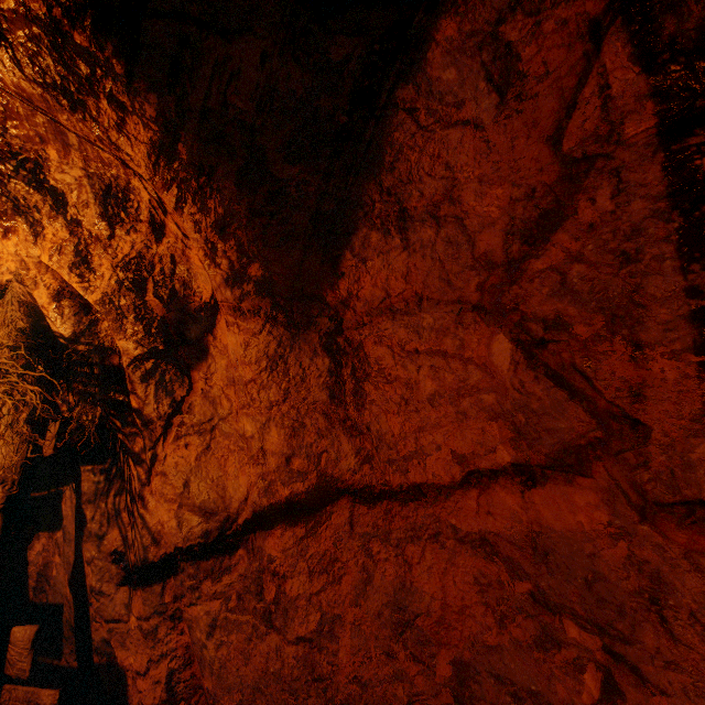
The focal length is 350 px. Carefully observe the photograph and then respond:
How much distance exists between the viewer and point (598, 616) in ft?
4.17

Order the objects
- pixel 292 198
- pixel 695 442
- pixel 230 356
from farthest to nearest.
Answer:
pixel 230 356 → pixel 292 198 → pixel 695 442

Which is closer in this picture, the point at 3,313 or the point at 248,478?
the point at 248,478

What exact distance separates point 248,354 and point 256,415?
0.36 metres

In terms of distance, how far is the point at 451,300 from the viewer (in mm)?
1752

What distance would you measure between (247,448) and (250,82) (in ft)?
6.16

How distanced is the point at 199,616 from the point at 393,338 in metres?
1.93

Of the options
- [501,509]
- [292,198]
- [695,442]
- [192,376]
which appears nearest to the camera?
[695,442]

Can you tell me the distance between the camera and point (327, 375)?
1961 millimetres

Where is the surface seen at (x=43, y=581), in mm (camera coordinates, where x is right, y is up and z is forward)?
(-2756, -2039, 3145)

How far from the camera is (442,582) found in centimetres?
160

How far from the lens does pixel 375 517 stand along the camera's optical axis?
1.77 m

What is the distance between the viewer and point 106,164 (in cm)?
194

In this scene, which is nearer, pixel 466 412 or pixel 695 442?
pixel 695 442

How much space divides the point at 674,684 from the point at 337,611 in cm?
127

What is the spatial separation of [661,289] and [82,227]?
9.33 ft

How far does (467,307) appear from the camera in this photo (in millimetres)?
1695

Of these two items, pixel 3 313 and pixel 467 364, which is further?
pixel 3 313

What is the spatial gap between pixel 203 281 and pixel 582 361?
205 centimetres

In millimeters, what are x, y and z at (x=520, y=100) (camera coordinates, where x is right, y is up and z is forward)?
(779, 1167, 1635)

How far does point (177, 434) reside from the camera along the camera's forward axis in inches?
87.6

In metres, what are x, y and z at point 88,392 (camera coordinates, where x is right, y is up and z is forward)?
(-1.62, -0.25, 2.16)

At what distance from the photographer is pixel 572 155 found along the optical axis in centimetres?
147
